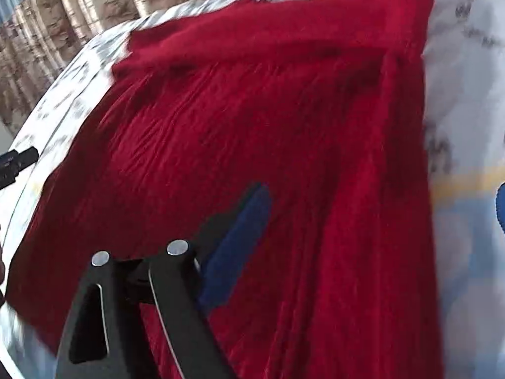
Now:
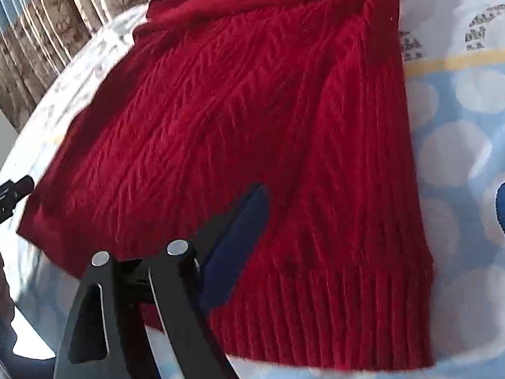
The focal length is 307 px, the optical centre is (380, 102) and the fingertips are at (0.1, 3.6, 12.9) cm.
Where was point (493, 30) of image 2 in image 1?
out of view
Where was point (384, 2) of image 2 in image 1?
[404, 81]
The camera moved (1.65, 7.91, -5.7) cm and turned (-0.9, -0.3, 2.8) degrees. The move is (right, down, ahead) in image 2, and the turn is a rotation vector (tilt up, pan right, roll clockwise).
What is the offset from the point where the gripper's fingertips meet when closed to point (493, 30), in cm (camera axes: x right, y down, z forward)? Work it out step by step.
In image 1: out of view, so can't triangulate
Estimated depth ≈ 28.0 cm
Right of the camera ≈ 11.1 cm
Down from the camera ≈ -7.1 cm
From the fingertips = (right, down, depth) - fingertips = (11.1, -7.1, 28.0) - (0.1, 3.6, 12.9) = (11.0, -10.7, 15.1) cm
Between the fingers? no
